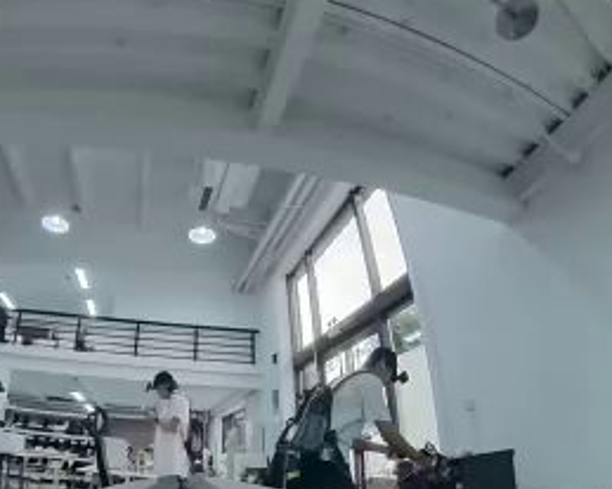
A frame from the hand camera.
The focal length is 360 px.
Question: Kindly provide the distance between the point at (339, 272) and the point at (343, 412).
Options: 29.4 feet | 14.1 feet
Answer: 14.1 feet

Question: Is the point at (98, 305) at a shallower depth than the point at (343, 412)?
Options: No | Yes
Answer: No

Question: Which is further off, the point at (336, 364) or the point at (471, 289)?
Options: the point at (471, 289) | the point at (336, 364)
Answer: the point at (336, 364)

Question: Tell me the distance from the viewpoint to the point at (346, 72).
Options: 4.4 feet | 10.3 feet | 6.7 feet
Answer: 6.7 feet

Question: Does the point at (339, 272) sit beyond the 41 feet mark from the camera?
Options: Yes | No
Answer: No

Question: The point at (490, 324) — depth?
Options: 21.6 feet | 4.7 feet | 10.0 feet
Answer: 10.0 feet

